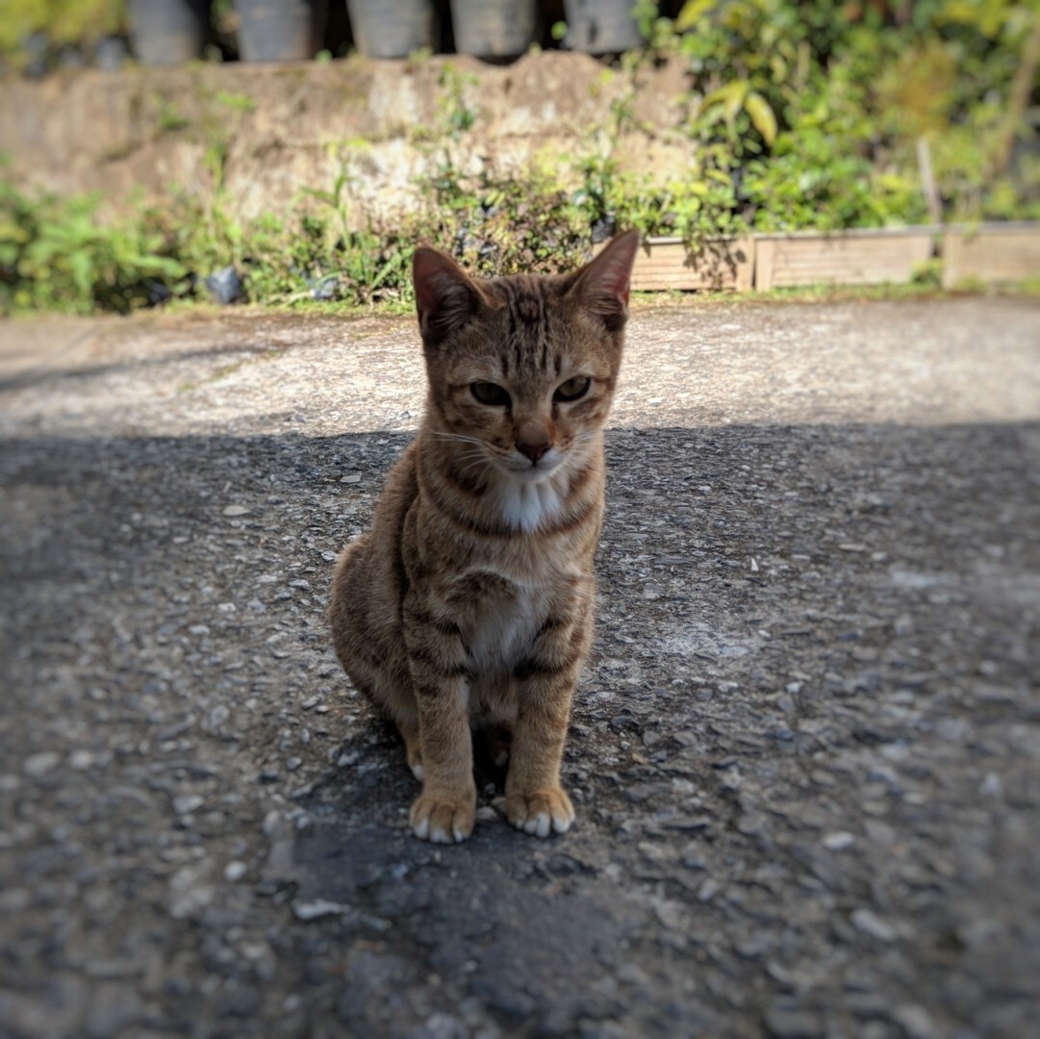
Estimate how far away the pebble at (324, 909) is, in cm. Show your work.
Endpoints: (293, 912), (349, 906)
True size ≈ 2.3 cm
Size in the image = sqrt((349 - 293)^2 + (912 - 906)^2) = 56 px
Focal length ≈ 1060 px
Depth = focal length * true size / size in the image = 1060 * 2.3 / 56 = 43.5 cm
